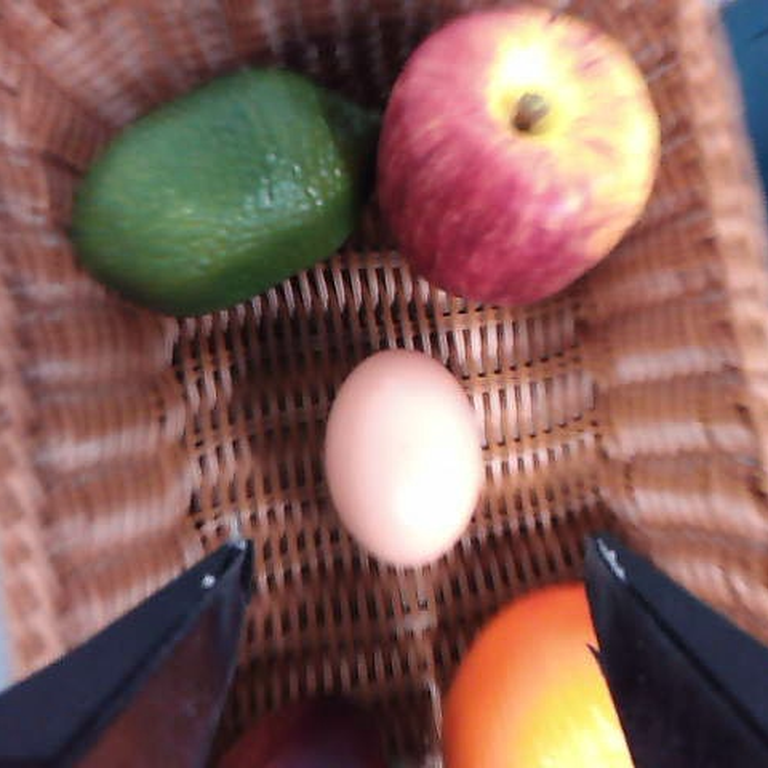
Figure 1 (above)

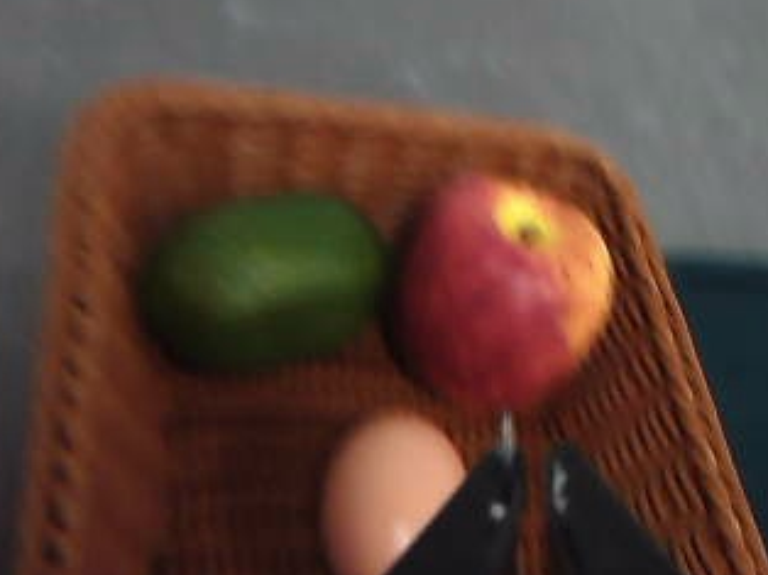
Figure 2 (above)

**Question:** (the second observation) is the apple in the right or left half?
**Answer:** Right.

